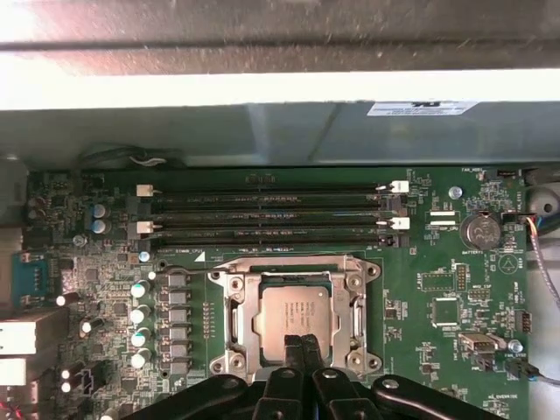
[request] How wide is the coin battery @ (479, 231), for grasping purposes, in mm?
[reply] ~23mm
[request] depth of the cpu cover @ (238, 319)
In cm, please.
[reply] ~20.0cm
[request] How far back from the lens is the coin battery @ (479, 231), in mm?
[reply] ~203mm
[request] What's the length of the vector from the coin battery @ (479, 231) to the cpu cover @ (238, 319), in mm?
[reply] ~151mm
